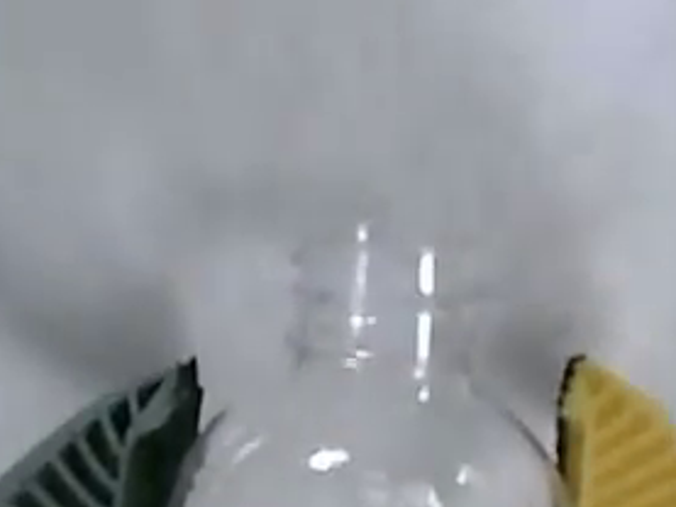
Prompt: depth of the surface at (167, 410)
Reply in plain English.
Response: The camera is separated from the surface at (167, 410) by 0.114 meters.

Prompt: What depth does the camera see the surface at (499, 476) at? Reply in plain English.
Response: The surface at (499, 476) is at a depth of 0.116 meters.

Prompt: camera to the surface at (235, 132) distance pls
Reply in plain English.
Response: The camera's distance to the surface at (235, 132) comes out to 0.114 meters.

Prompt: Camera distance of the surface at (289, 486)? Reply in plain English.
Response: The photo places the surface at (289, 486) at a depth of 0.114 meters.

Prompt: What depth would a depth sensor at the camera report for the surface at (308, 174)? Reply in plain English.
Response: The camera's distance to the surface at (308, 174) comes out to 0.116 meters.

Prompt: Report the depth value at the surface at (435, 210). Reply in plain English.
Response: The depth of the surface at (435, 210) is 0.118 meters.

